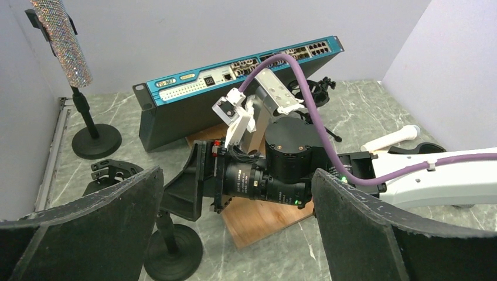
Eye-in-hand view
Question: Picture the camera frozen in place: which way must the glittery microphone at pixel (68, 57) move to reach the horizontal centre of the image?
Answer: Right

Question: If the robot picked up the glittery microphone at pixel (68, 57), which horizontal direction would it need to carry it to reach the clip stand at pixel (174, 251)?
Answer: Right

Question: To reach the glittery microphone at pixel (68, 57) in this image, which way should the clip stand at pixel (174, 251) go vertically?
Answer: Up

